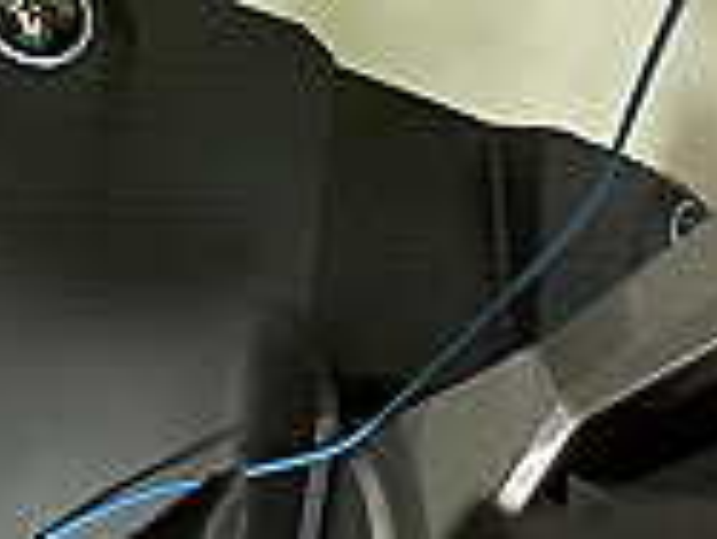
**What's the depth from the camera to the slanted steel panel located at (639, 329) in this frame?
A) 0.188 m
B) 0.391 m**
A

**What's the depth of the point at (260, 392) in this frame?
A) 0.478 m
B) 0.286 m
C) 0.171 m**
B

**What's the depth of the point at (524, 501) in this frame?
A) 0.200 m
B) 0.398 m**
A

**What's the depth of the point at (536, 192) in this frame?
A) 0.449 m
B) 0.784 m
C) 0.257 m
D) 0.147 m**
A

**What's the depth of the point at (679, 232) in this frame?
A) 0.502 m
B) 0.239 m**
A

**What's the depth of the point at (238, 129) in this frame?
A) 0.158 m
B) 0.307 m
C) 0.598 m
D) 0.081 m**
B

